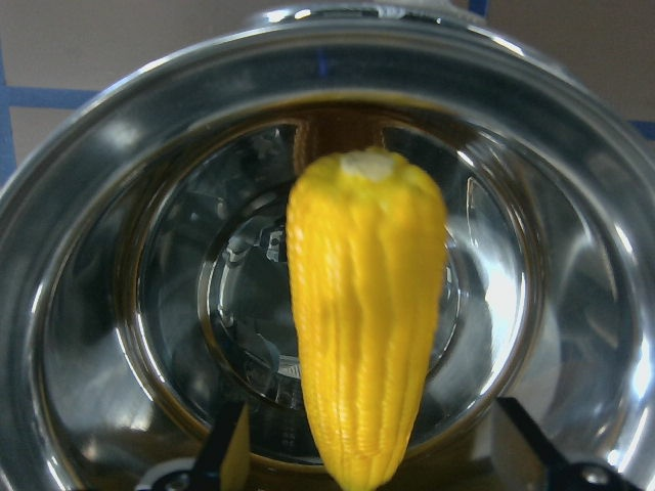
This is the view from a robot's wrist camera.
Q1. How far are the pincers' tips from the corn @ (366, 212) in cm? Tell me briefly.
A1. roughly 7.0 cm

